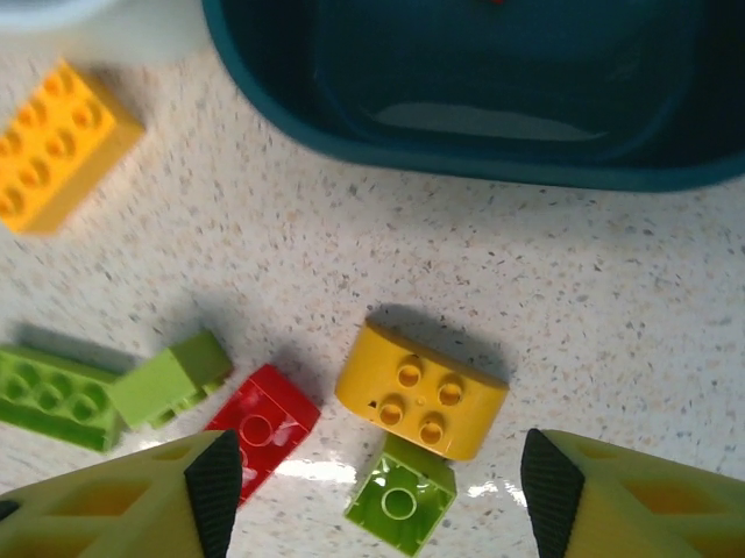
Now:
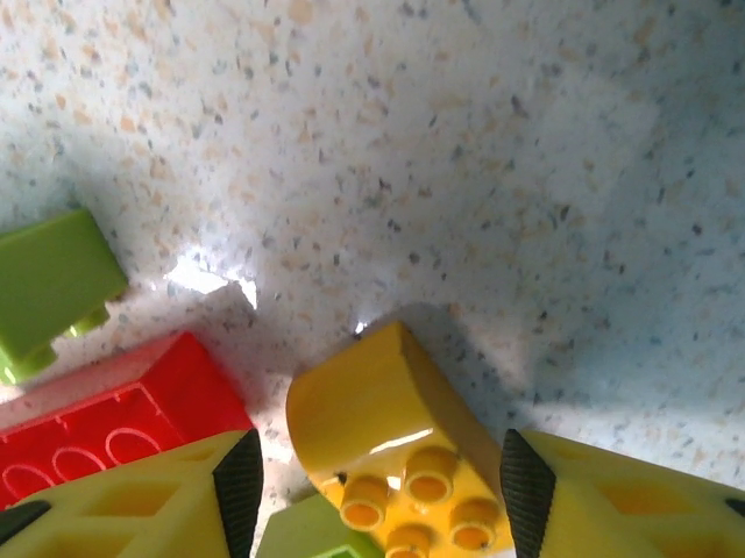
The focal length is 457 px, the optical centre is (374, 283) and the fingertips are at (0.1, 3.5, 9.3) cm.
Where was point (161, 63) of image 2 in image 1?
[238, 253]
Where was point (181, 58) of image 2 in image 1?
[246, 249]
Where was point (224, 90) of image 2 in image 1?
[266, 257]
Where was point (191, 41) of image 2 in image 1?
[250, 241]
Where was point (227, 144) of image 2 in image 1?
[271, 279]
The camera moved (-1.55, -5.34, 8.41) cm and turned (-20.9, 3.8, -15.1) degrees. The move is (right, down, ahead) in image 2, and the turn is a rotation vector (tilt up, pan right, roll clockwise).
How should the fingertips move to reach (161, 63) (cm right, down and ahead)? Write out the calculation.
Match in image 1: (238, 253)
Lens distortion: small
Corrected for the turn = (238, 253) rotated by (20.9, -3.8, 15.1) degrees = (225, 26)
Parallax in x = 225 − 161 = 64 px
Pixels from centre = 225 − 374 = -149 px
Depth = (focal length × move right − pixels from centre × move ahead) / parallax = (457 × (-1.55) − (-149) × 8.41) / 64 = (-708.35 − (-1253.09)) / 64 = 544.74 / 64 = 8.5 cm
Right of the camera = (x − centre x) × depth / focal length = (161 − 374) × 8.5 / 457 = -4.0 cm
Down from the camera = (y − centre y) × depth / focal length = (63 − 283) × 8.5 / 457 = -4.1 cm
From the fingertips = (right, down, depth) − fingertips = (-4.0, -4.1, 8.5) − (0.1, 3.5, 9.3) = (-4.1, -7.6, -0.8) cm
Between the fingers? no
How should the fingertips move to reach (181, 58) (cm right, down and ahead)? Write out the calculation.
Match in image 1: (246, 249)
Lens distortion: small
Corrected for the turn = (246, 249) rotated by (20.9, -3.8, 15.1) degrees = (235, 24)
Parallax in x = 235 − 181 = 54 px
Pixels from centre = 235 − 374 = -139 px
Depth = (focal length × move right − pixels from centre × move ahead) / parallax = (457 × (-1.55) − (-139) × 8.41) / 54 = (-708.35 − (-1168.99)) / 54 = 460.64 / 54 = 8.5 cm
Right of the camera = (x − centre x) × depth / focal length = (181 − 374) × 8.5 / 457 = -3.6 cm
Down from the camera = (y − centre y) × depth / focal length = (58 − 283) × 8.5 / 457 = -4.2 cm
From the fingertips = (right, down, depth) − fingertips = (-3.6, -4.2, 8.5) − (0.1, 3.5, 9.3) = (-3.7, -7.7, -0.8) cm
Between the fingers? no
